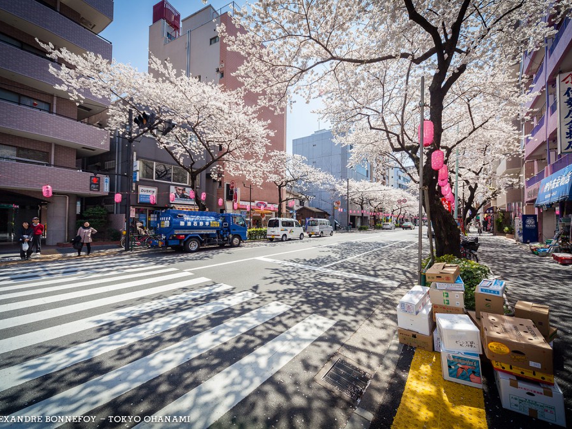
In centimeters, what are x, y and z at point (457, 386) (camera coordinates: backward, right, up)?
(-263, 191, -192)

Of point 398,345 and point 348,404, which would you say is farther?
point 398,345

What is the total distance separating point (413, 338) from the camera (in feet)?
11.2

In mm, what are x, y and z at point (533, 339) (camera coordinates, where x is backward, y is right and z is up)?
(-2400, 2533, -1282)

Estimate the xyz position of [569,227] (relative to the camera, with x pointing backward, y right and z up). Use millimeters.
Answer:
(-11246, 13660, -596)

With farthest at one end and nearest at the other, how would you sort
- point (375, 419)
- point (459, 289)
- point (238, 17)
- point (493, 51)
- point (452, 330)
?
point (493, 51), point (238, 17), point (459, 289), point (452, 330), point (375, 419)

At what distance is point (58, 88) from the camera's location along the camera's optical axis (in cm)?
1463

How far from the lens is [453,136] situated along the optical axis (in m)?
17.2

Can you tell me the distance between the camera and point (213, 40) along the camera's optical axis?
3006cm

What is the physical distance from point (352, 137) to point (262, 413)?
1816 cm

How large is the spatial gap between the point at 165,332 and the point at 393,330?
12.3 feet

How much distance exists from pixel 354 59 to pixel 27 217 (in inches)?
864

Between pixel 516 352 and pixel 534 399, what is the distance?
0.39 metres

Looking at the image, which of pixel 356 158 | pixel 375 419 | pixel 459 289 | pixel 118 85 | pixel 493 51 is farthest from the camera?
pixel 356 158

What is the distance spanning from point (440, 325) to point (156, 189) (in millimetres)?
22865

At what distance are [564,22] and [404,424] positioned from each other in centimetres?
1961

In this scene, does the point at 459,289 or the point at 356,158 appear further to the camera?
the point at 356,158

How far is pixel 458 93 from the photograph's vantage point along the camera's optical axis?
40.3ft

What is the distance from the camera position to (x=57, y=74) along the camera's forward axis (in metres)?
14.3

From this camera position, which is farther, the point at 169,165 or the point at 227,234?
the point at 169,165

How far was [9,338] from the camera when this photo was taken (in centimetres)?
368

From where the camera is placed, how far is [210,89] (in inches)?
662

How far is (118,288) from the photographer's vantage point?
20.3 ft
